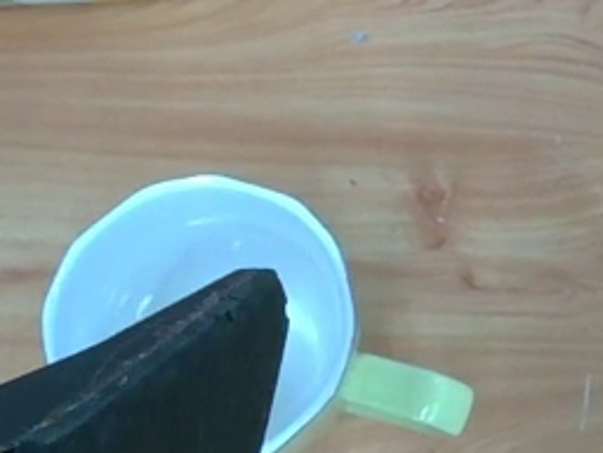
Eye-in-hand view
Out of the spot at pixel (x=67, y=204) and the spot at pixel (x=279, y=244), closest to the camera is the spot at pixel (x=279, y=244).
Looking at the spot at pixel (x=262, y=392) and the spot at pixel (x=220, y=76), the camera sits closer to the spot at pixel (x=262, y=392).
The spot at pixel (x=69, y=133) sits 43.4 cm from the camera.
